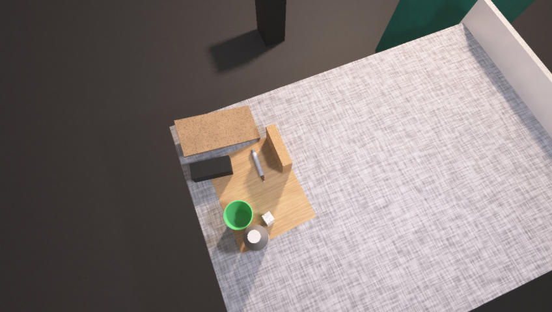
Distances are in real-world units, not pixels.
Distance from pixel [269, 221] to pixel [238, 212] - 13.5 cm
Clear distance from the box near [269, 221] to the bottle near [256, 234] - 1.4 cm
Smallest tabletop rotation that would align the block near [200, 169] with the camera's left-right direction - 13 degrees
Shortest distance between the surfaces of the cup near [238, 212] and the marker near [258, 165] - 9.9 cm
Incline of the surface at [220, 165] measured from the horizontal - 0 degrees
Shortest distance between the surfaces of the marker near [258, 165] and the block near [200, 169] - 7.1 cm
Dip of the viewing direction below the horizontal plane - 72 degrees
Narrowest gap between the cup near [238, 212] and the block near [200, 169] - 10.9 cm
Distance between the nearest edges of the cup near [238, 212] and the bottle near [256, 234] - 0.8 cm
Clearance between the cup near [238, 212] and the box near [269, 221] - 2.4 cm
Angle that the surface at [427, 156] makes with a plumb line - 90 degrees
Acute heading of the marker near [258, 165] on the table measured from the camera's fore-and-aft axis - 20 degrees
